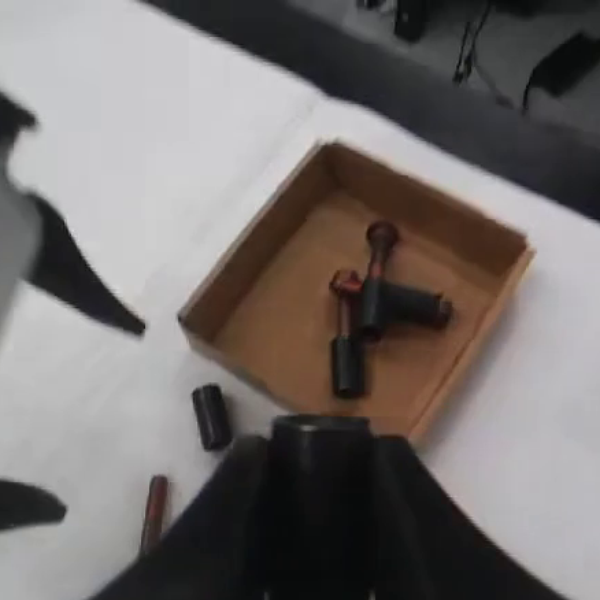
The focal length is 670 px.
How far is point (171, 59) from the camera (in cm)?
52.2
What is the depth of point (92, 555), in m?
0.366
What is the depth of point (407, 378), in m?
0.402
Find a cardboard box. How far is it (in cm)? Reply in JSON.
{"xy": [260, 315], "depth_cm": 42.4}
